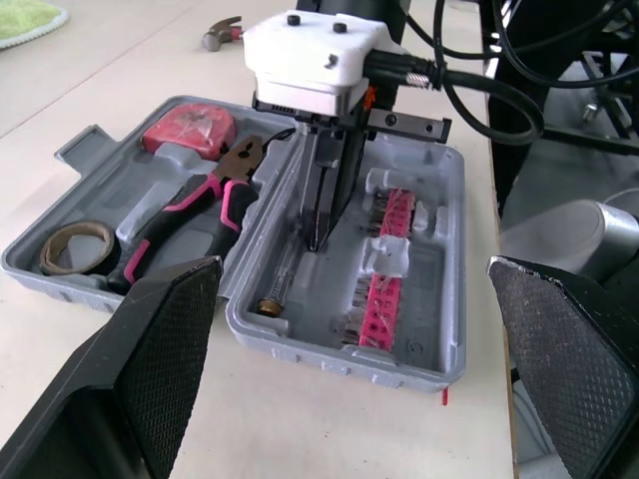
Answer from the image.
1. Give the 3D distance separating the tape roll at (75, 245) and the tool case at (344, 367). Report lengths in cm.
17.1 centimeters
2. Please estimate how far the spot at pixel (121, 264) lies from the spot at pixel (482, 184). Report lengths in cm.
26.8 centimeters
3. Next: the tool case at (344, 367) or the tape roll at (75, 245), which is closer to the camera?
The tool case
